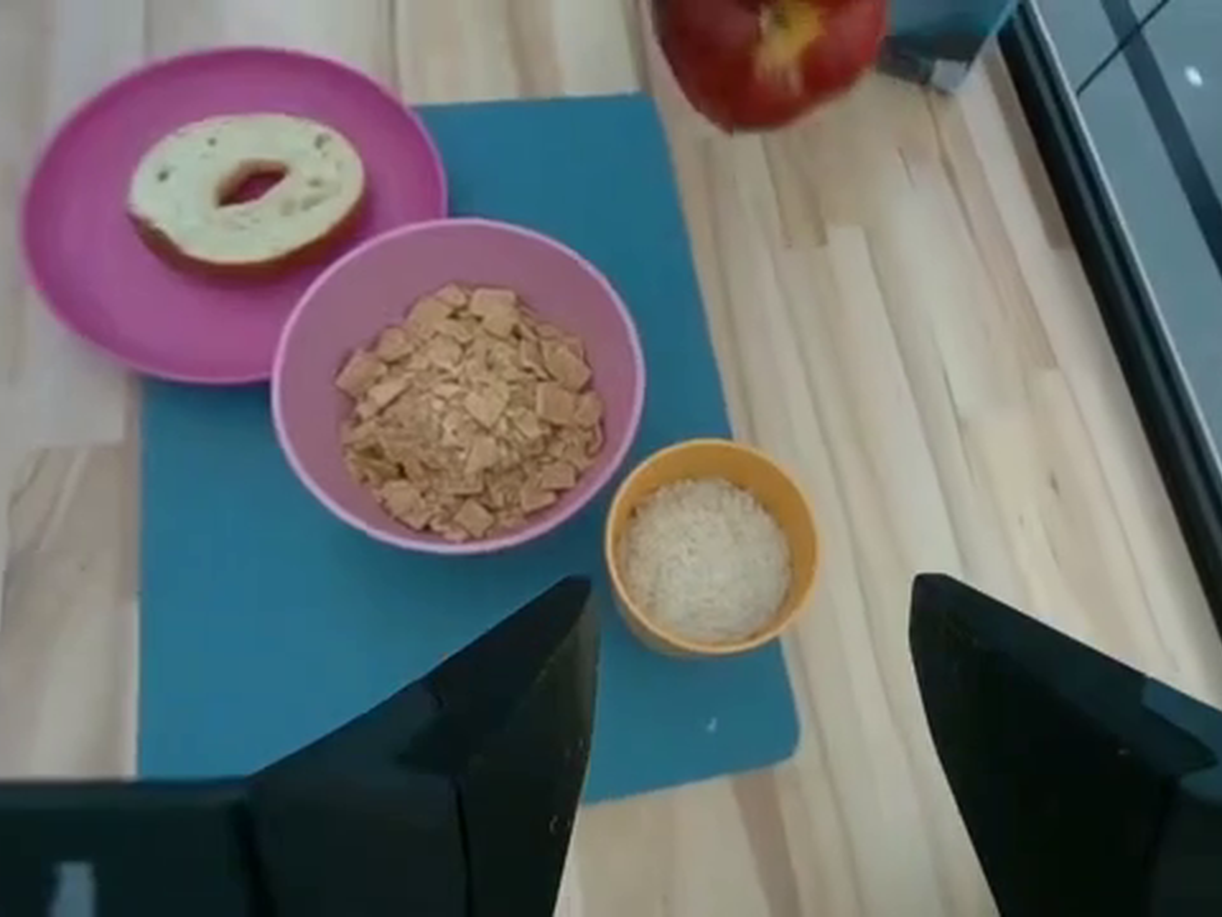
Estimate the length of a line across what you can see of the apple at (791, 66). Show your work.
Real span ≈ 6.4 cm
Endpoints: (670, 66), (869, 66)
Apparent span = 869 - 670 = 199 px
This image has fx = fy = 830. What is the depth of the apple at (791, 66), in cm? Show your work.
Depth = focal length · real span / apparent span = 830 · 6.4 / 199 = 26.7 cm
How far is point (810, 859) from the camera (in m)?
0.36
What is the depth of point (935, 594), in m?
0.10
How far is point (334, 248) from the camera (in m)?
0.42
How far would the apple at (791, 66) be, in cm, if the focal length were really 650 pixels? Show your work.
Depth = focal length · real span / apparent span = 650 · 6.4 / 199 = 20.9 cm
